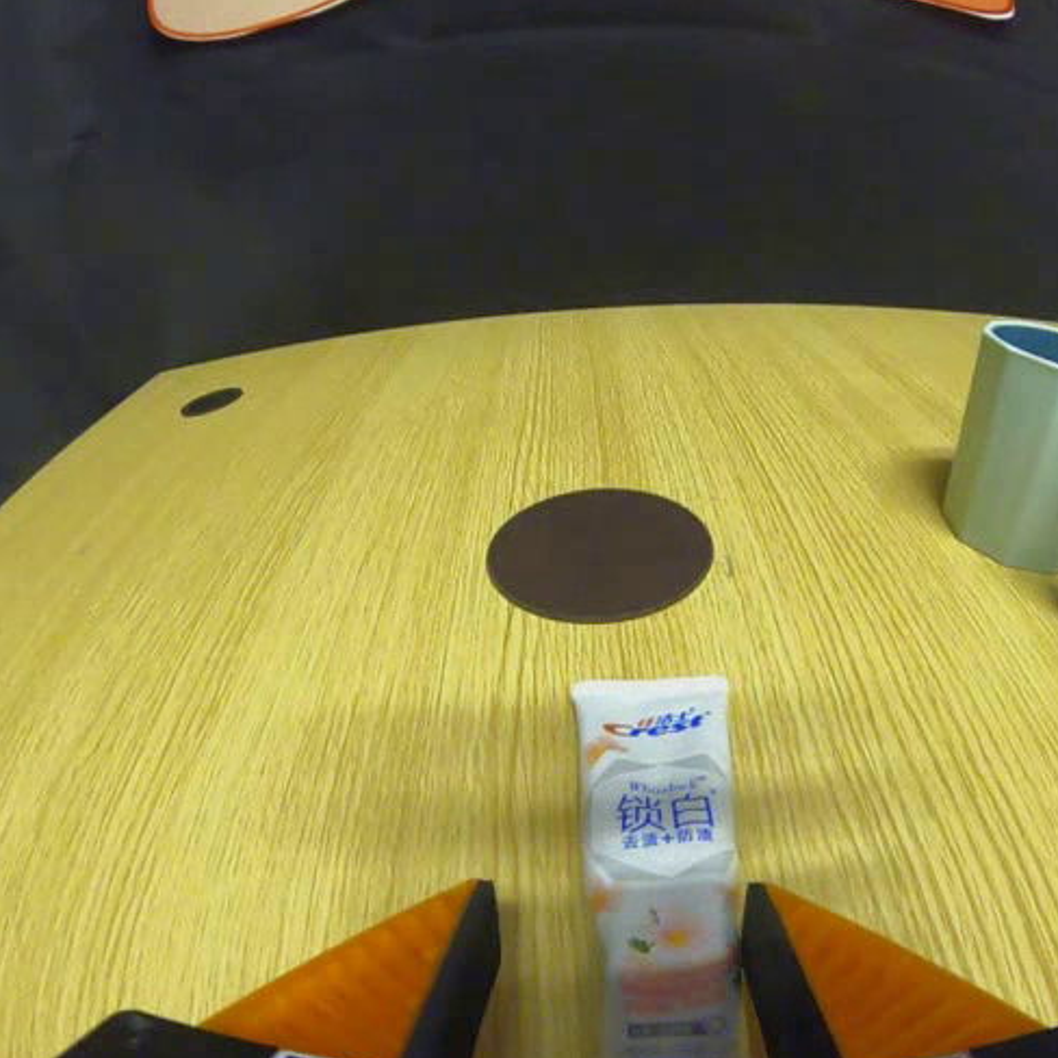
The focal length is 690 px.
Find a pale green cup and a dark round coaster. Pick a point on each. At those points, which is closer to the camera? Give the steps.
Pale green cup: pixel (1041, 443), depth ≈ 23.1 cm
Dark round coaster: pixel (601, 553), depth ≈ 29.0 cm
Depths: 23.1 < 29.0
Closer: pale green cup
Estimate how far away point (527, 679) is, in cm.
23.6
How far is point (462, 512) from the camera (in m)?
0.33
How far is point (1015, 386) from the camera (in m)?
0.23
